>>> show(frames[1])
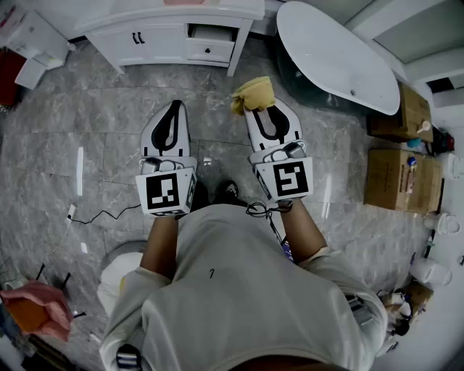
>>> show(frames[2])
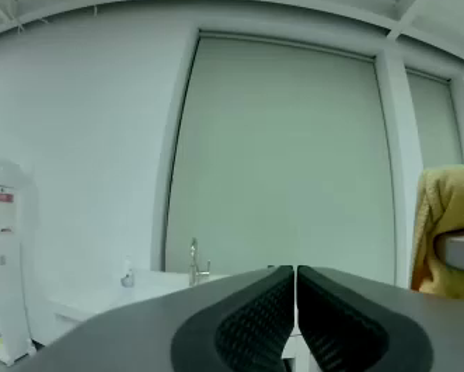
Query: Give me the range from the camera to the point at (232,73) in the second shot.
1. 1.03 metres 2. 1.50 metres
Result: 2
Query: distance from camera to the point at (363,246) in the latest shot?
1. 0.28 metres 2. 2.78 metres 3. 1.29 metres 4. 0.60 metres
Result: 3
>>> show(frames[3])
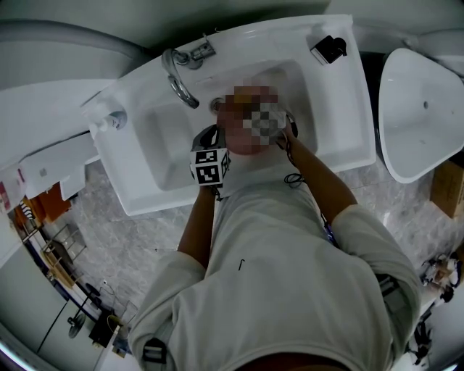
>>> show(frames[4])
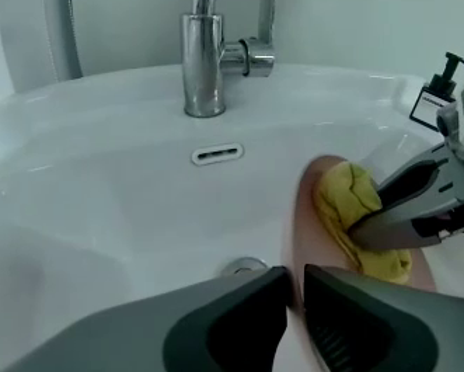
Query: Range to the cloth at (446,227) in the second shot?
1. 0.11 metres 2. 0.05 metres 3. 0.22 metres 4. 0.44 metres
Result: 1
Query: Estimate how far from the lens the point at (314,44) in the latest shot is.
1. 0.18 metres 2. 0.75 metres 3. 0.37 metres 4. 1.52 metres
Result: 3
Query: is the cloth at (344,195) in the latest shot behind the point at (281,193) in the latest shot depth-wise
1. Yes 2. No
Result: 2
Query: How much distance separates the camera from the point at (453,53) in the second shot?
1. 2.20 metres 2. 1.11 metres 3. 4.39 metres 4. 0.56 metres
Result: 2
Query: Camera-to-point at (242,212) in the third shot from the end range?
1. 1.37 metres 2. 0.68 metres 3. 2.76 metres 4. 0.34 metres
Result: 1
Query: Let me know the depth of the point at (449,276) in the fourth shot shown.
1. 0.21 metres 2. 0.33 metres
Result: 1
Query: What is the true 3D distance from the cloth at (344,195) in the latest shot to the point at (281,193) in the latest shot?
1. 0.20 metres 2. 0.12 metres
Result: 2
